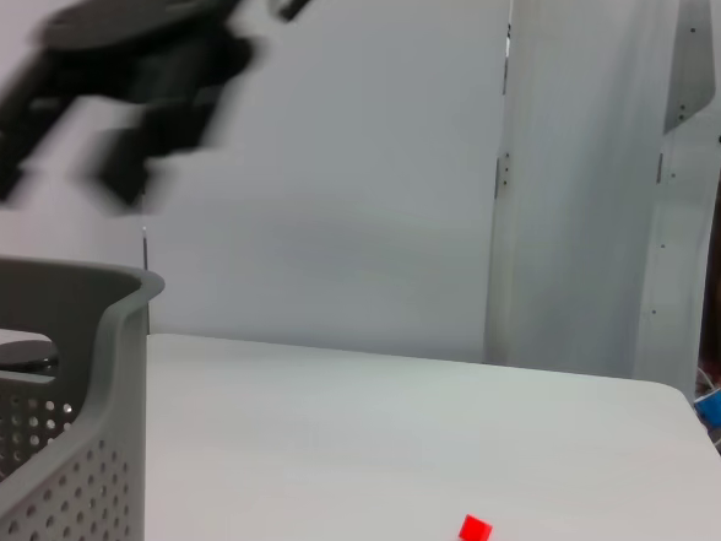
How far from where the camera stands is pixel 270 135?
2.656ft

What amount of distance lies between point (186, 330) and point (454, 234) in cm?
33.0

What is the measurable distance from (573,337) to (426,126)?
29.9 centimetres

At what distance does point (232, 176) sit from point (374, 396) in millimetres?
299

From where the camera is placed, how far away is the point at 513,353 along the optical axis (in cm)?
86.5

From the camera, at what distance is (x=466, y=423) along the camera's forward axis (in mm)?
650

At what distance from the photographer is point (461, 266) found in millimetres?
822

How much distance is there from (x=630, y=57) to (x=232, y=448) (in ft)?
1.848

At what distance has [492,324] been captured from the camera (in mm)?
846

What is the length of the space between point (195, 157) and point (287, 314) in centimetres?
20.4

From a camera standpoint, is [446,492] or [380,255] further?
[380,255]

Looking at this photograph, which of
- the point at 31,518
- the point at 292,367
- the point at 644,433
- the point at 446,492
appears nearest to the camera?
the point at 31,518

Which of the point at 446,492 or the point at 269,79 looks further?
the point at 269,79

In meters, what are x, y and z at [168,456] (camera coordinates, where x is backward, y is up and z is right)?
(-0.575, -0.143, -0.147)

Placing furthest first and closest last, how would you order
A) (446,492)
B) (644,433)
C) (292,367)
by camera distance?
1. (292,367)
2. (644,433)
3. (446,492)

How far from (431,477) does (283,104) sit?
0.432 m

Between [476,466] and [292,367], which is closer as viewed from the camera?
[476,466]

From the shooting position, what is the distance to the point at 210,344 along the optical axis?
32.62 inches

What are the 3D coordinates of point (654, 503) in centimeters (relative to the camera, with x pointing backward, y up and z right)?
(-53.5, -16.5, 20.7)

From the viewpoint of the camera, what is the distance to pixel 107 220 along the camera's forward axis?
2.559 feet

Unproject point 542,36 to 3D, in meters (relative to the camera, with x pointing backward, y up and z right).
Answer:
(-0.776, 0.242, 0.187)

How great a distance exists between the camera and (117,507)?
1.029ft

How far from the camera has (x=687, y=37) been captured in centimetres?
138.4
